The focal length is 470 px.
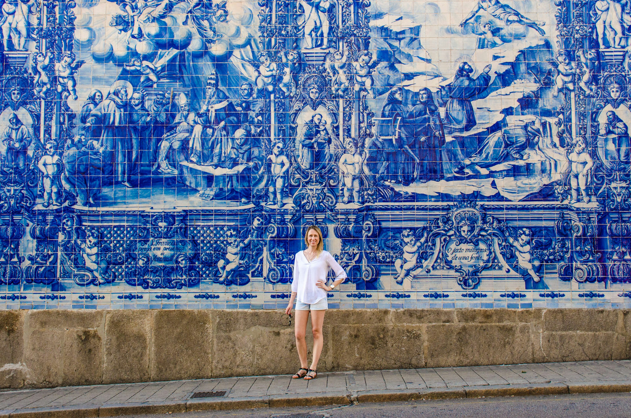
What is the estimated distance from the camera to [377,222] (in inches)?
235

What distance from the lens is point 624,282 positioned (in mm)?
5969

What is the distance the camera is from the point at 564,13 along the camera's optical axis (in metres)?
6.21

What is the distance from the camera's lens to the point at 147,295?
592 cm

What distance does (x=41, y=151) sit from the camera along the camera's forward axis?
6.07m

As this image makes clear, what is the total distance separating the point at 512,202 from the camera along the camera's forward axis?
19.7 feet

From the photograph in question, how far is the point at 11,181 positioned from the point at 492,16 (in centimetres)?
668

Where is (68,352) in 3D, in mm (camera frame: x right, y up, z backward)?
(-3069, -1788, -5793)

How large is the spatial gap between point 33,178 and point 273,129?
319 cm

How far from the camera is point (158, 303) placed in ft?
19.4

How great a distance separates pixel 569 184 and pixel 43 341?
6988mm

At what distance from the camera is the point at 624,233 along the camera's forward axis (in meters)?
6.02

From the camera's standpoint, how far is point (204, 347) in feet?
19.1

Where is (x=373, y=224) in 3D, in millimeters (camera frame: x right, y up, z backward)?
(744, -203, -5965)

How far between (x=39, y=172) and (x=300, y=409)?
4452mm

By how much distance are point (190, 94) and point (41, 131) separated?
201cm

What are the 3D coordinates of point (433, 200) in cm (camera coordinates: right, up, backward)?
(152, 11, -601)

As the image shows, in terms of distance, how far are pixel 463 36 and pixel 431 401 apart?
15.0ft
